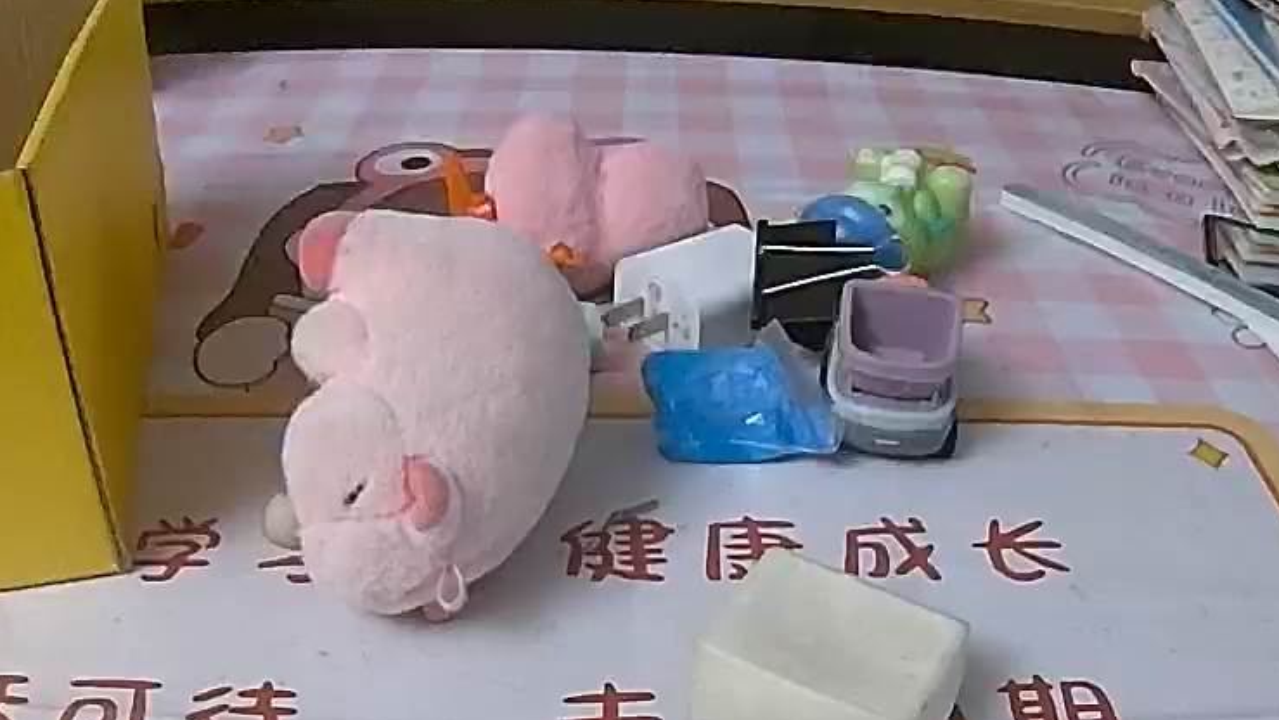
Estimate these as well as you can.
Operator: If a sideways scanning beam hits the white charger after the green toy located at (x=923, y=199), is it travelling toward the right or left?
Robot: left
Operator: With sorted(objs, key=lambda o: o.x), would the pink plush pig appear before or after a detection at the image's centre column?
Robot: before
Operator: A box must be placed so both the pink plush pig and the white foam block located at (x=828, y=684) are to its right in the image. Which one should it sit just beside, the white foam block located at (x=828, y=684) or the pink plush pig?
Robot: the pink plush pig
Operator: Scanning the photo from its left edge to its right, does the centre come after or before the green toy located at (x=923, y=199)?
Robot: before
